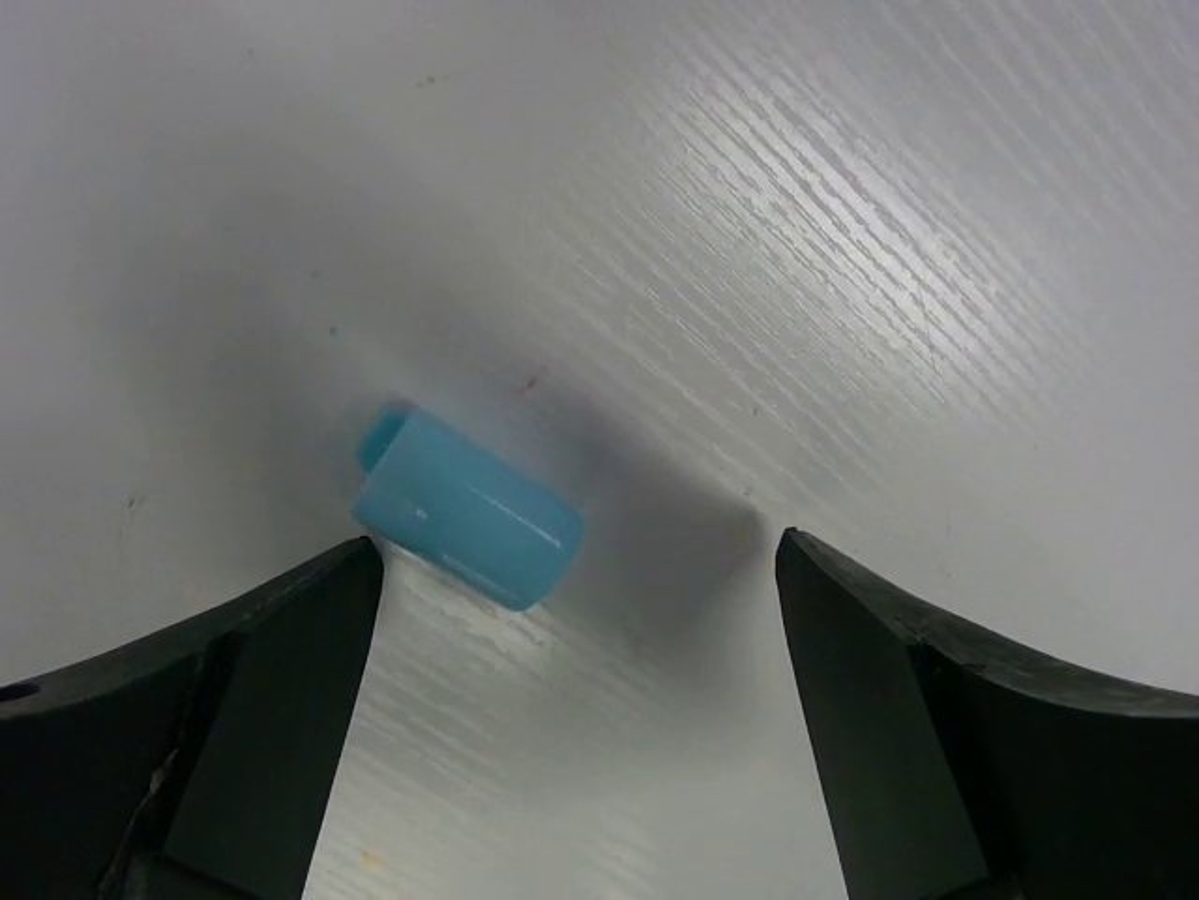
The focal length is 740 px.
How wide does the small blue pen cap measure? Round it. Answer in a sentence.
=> I'd put it at 0.02 m.
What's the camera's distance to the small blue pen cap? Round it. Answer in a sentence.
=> The small blue pen cap sits about 0.14 m away.
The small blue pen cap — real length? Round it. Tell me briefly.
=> 0.05 m.
